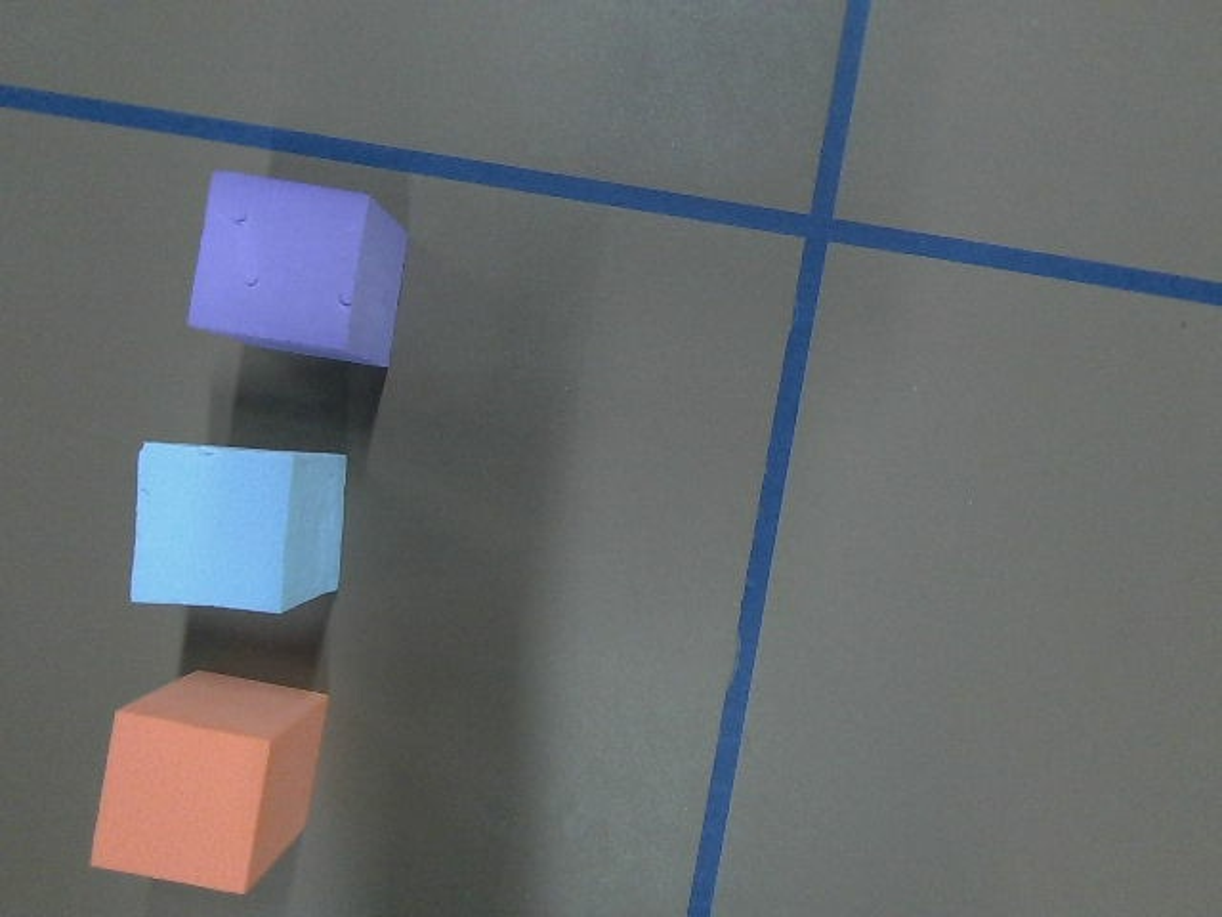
the blue block at pixel (x=239, y=526)_width - 5.6 centimeters.
breadth of the purple block at pixel (x=298, y=272) - 8.1 centimeters.
lens-to-purple block at pixel (x=298, y=272) distance - 33.1 centimeters.
